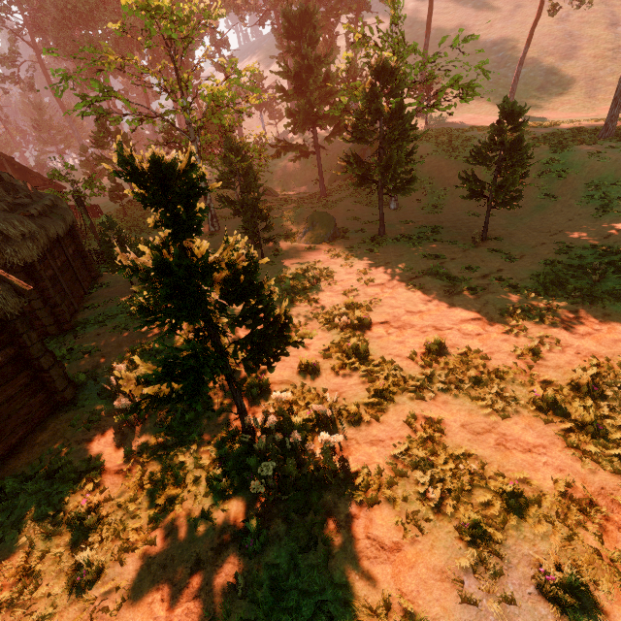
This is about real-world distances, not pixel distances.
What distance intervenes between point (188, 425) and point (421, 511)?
5.66 m

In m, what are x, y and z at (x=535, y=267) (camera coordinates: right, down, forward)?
(9.53, -1.83, 13.18)

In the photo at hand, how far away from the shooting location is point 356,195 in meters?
25.8

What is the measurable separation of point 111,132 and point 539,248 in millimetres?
37228

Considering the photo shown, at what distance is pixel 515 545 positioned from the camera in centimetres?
492

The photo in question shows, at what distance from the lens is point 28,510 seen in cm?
612

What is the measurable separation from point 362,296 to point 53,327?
12.2m

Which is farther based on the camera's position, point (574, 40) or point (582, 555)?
point (574, 40)

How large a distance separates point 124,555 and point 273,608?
111 inches

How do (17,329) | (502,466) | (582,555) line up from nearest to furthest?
(582,555), (502,466), (17,329)

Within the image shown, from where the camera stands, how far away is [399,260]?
50.6ft

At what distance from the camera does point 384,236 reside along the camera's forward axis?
61.9ft

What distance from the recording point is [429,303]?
11.7m

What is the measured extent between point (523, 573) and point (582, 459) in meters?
2.65

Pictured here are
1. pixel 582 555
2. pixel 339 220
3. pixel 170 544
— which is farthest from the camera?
pixel 339 220

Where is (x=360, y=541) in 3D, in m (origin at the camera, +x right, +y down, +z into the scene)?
(0.84, 3.90, 5.23)

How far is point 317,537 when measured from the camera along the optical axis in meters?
5.38

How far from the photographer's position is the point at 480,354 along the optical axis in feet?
29.0

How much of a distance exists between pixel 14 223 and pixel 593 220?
2546cm

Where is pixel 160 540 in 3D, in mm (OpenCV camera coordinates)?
(-2725, 4189, 5645)

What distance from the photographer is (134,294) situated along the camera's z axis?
597 inches

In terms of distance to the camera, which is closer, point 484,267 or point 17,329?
point 17,329

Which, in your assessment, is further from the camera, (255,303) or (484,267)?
(484,267)
